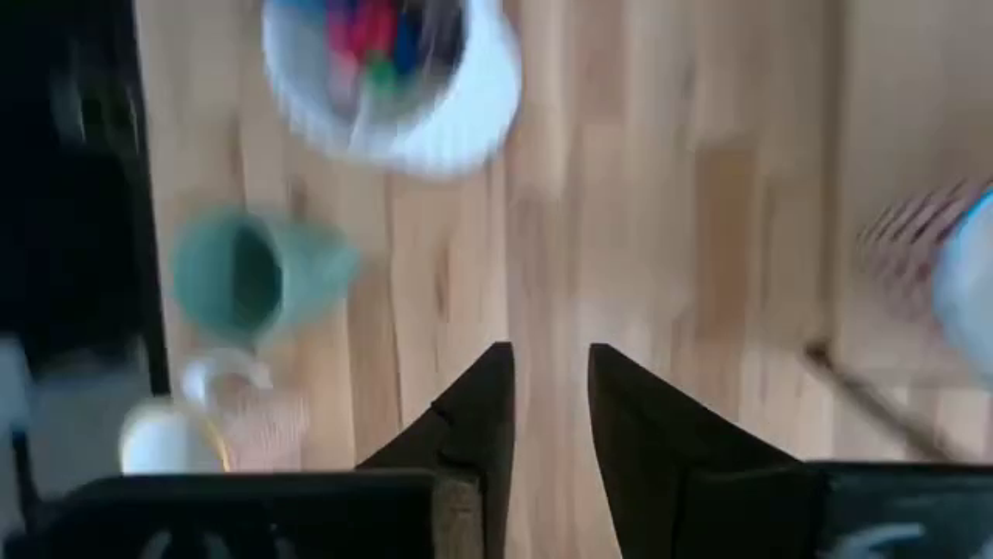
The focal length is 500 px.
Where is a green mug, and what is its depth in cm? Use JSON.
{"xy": [239, 253], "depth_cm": 36.9}
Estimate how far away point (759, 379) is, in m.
0.345
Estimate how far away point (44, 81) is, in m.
0.403
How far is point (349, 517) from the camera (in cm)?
3.5
